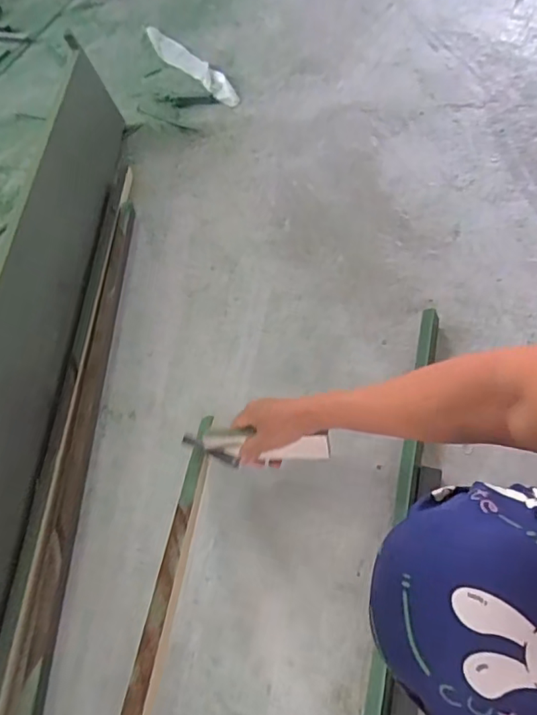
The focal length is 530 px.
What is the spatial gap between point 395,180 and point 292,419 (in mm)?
567

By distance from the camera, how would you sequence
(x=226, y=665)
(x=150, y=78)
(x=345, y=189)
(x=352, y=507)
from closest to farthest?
(x=226, y=665) → (x=352, y=507) → (x=345, y=189) → (x=150, y=78)

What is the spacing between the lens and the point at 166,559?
1.651ft

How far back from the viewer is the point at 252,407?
0.607 meters

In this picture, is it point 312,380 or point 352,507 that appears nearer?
point 352,507

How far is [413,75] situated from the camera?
3.444 ft

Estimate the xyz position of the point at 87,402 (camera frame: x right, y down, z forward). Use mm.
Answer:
(-250, 62, 731)

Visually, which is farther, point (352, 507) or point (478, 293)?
point (478, 293)

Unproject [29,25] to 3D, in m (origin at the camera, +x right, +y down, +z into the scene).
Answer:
(-0.527, -0.732, 1.164)

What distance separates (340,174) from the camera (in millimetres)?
928

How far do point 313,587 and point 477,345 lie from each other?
39.0 cm

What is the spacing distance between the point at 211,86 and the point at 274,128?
0.182 m

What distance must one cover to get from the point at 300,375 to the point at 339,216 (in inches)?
12.28

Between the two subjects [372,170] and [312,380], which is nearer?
[312,380]

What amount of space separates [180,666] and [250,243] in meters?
0.602

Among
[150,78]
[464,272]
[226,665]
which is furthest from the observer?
[150,78]

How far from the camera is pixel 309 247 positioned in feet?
2.821

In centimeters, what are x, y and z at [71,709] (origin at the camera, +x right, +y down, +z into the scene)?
(-20.7, 37.1, 55.6)

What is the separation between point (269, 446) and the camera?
1.919ft

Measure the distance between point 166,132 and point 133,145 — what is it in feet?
0.256

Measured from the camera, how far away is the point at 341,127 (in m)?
1.013

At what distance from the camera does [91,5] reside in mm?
1208

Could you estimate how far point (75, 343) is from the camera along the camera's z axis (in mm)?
765
